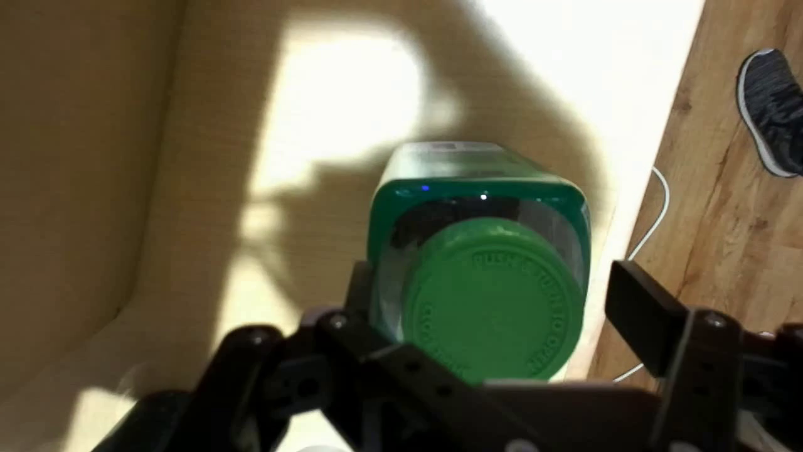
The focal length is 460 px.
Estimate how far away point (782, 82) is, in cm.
105.4
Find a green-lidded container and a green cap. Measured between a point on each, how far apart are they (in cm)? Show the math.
Green-lidded container: at (480, 230), depth ≈ 14.0 cm
Green cap: at (492, 316), depth ≈ 14.3 cm
Difference in the image plane ≈ 2.7 cm
Depth difference = 14.3 - 14.0 = 0.3 cm
Distance = √(difference in the image plane² + depth difference²) = √(2.7² + 0.3²) = 2.7 cm
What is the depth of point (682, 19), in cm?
30.2
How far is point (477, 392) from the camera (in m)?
0.09
